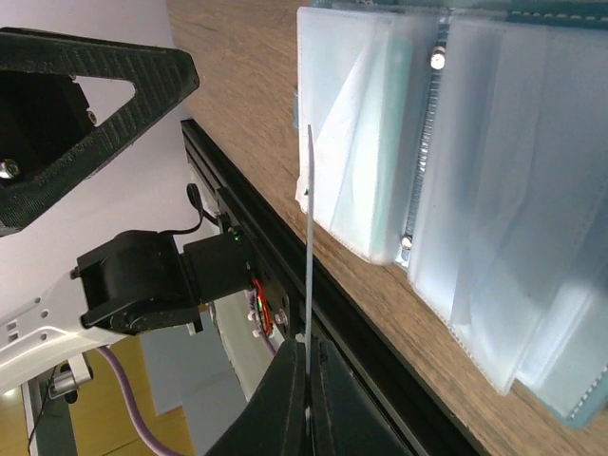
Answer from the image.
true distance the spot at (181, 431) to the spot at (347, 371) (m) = 3.858
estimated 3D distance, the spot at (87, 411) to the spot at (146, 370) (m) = 0.620
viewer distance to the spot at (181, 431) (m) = 3.305
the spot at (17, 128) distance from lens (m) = 0.128
